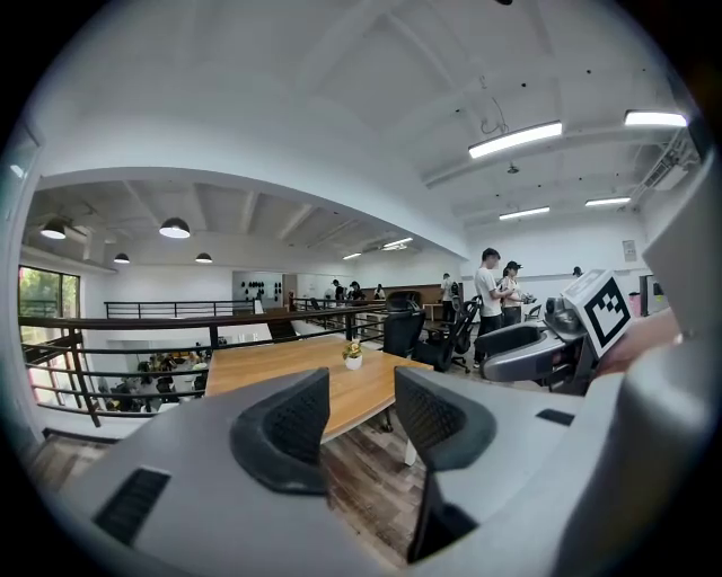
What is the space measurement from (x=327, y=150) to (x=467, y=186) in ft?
10.142

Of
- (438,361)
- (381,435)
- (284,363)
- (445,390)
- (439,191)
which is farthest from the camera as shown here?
(439,191)

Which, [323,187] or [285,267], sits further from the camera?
[285,267]

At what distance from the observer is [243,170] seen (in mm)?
1095

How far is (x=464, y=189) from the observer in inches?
124.52

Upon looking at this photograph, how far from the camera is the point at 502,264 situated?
3.940 metres

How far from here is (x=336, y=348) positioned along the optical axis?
1166 millimetres

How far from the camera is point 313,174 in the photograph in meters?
1.541

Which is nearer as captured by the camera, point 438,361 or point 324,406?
point 324,406

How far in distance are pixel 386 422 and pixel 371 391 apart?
0.987m

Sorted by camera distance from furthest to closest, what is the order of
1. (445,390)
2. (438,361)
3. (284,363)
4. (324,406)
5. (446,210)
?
(446,210) > (438,361) > (284,363) > (324,406) > (445,390)

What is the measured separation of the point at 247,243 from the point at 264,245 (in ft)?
1.811

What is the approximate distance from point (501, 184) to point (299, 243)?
590.2 centimetres

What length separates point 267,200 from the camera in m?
3.491

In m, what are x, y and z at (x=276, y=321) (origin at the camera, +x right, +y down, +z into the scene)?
(-0.704, 0.291, 1.332)

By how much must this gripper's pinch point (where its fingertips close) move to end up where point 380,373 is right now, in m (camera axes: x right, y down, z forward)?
(0.090, 0.372, 0.670)

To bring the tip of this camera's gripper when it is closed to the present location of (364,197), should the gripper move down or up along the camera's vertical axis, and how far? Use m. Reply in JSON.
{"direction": "up", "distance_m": 1.188}

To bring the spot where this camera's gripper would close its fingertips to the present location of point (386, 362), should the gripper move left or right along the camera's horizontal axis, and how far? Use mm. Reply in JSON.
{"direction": "right", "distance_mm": 139}

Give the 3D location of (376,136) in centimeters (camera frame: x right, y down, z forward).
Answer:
(24.2, -236.8, 215.5)

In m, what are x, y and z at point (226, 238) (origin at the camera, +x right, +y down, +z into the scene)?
(-4.179, -1.523, 4.380)

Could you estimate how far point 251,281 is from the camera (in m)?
5.135

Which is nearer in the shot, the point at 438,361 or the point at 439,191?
the point at 438,361

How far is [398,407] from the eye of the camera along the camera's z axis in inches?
3.53

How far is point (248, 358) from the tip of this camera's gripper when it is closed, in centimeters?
108.7

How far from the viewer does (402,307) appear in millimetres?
1309

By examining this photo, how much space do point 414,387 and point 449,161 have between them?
378.6cm

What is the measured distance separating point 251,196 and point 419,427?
4551 mm
